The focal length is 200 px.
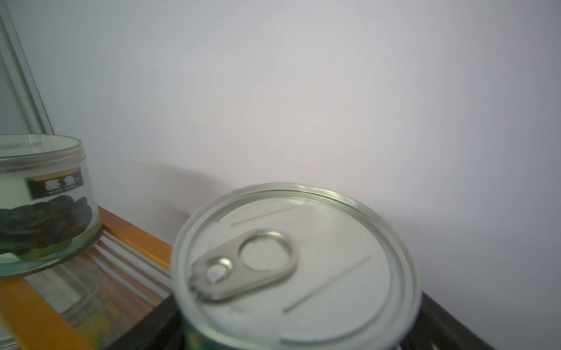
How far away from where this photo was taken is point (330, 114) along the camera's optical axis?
24.9 centimetres

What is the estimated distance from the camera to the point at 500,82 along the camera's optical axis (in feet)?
0.610

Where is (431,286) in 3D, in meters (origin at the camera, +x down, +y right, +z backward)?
(0.142, 0.195, -0.269)

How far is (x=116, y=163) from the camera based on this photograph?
17.64 inches

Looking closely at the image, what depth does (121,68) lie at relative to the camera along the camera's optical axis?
1.162 feet

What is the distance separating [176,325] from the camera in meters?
0.076

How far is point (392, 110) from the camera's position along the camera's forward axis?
0.736 ft

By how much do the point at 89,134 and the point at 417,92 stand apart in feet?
2.111

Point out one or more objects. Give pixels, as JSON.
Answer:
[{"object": "tall watermelon-print metal tin", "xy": [298, 266]}]

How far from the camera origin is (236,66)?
0.902 ft

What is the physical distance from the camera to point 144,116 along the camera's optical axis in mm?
369

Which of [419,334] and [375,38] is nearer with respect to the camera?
[419,334]

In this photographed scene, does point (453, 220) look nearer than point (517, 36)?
No

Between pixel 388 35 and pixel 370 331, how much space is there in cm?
24.6

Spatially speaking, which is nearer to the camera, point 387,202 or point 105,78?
point 387,202

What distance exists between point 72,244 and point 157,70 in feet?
0.875

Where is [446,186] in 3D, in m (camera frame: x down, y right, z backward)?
(0.012, 0.182, -0.228)

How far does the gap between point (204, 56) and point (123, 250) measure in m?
0.255
